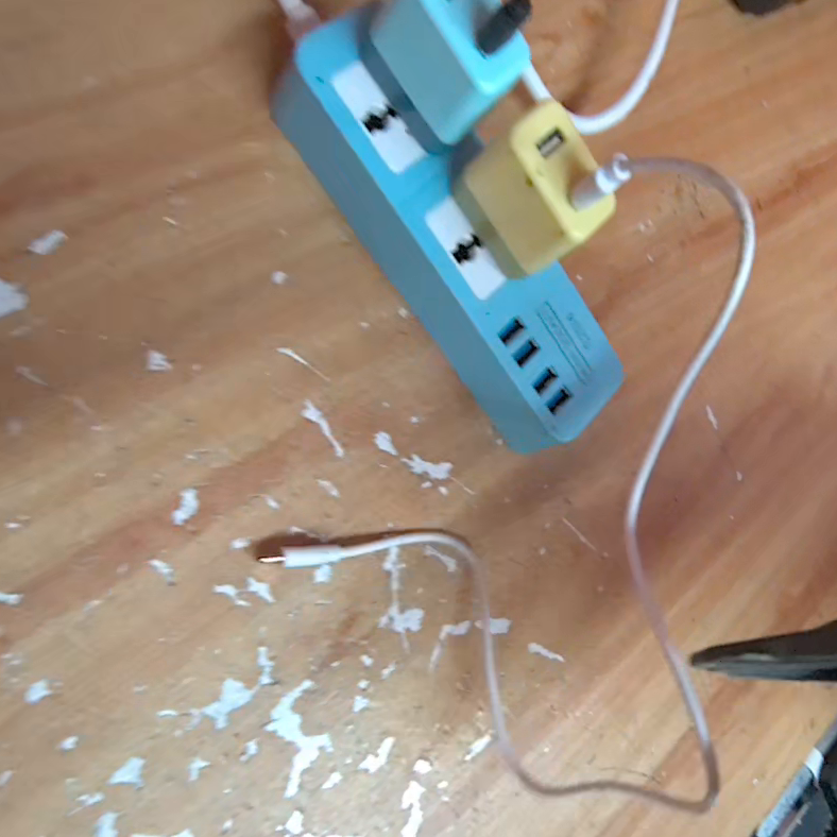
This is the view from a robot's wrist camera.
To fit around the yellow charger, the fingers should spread 45 millimetres.
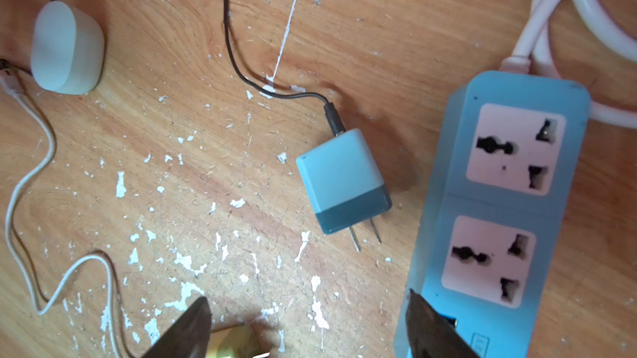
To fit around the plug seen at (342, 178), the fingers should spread 39 millimetres.
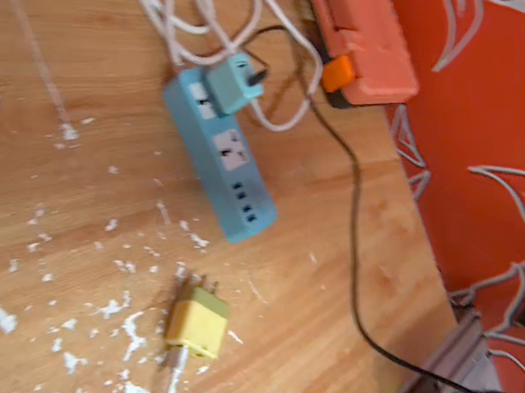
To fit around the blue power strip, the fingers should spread 54 millimetres.
